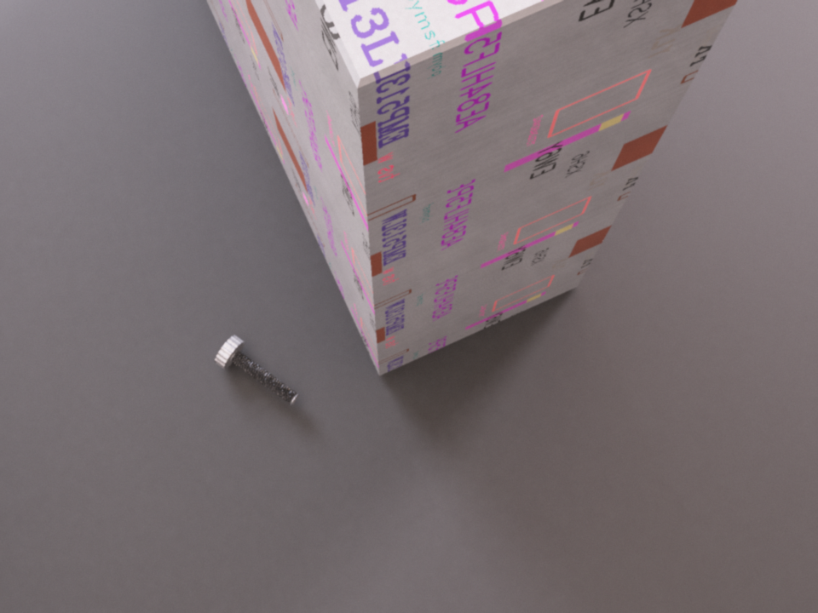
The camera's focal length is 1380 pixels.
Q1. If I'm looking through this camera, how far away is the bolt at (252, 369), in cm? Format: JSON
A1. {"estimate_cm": 38.6}

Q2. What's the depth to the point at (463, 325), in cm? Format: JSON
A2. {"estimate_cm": 37.6}

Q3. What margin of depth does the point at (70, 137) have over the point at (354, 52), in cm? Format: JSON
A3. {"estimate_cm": 23.2}

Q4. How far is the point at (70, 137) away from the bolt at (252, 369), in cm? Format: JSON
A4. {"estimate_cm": 9.0}

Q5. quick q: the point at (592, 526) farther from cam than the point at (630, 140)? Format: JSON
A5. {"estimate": true}

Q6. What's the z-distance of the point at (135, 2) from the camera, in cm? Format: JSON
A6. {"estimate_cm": 41.7}

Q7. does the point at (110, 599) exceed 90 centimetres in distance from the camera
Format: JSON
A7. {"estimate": false}

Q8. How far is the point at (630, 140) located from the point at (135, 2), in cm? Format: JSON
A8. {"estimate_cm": 20.7}

